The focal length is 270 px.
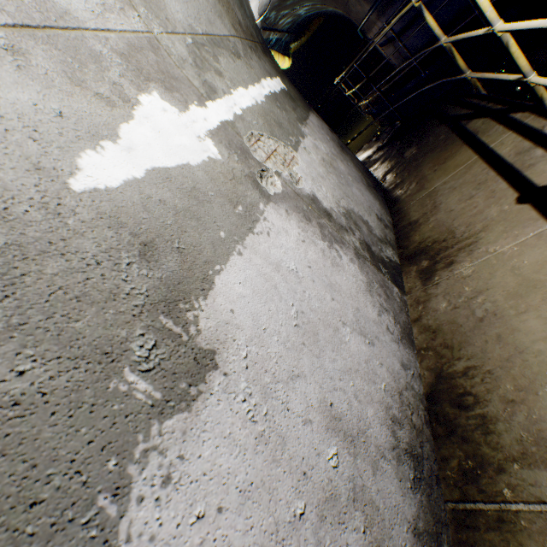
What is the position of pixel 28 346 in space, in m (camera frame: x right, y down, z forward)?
(-0.49, 0.15, 0.55)

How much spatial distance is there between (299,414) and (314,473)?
0.54ft

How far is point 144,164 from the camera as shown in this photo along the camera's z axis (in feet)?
3.26

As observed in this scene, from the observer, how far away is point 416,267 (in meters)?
2.18

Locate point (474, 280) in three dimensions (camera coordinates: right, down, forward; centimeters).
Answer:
(124, 4, 169)

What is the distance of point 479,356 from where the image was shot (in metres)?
1.39

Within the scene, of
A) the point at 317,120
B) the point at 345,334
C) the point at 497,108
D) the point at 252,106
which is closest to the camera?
the point at 345,334

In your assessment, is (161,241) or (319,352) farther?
(319,352)

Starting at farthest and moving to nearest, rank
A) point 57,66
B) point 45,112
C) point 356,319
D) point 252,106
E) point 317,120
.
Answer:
point 317,120, point 252,106, point 356,319, point 57,66, point 45,112

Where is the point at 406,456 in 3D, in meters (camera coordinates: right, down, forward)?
(0.55, 0.76, 1.14)

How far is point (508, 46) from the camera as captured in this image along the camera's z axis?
1.97 metres

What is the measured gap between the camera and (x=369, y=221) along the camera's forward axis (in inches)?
96.2

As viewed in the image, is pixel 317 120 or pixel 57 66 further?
pixel 317 120

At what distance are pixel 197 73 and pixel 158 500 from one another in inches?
76.2

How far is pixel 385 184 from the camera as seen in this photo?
3.69 m

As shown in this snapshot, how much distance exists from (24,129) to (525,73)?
307 cm

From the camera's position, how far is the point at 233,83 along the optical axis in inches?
75.3

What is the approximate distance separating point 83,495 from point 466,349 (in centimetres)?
168

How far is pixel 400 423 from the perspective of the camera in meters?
1.23

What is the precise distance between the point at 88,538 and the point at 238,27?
3.42 m

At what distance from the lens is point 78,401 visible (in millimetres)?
558

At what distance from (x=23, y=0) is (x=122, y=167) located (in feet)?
2.03

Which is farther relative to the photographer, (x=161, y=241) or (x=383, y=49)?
(x=383, y=49)
